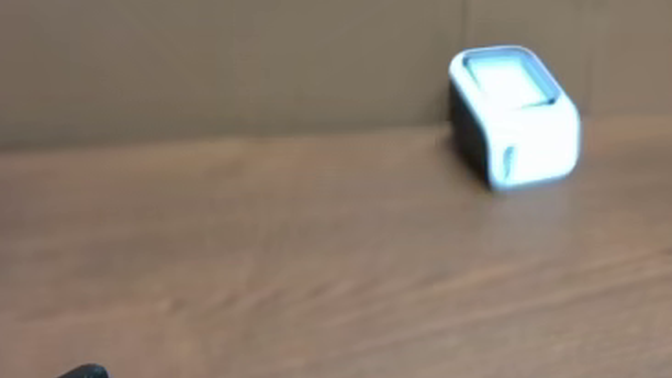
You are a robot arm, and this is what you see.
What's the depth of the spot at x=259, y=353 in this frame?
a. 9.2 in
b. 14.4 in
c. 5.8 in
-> b.
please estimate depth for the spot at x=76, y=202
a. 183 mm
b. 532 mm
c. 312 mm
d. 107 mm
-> b.
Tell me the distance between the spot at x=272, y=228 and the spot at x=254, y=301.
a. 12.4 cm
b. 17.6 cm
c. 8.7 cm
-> c.
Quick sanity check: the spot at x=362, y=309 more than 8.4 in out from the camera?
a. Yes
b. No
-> a.
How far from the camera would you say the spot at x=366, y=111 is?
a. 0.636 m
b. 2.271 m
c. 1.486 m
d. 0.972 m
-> a.
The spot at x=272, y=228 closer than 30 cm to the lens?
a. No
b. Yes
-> a.
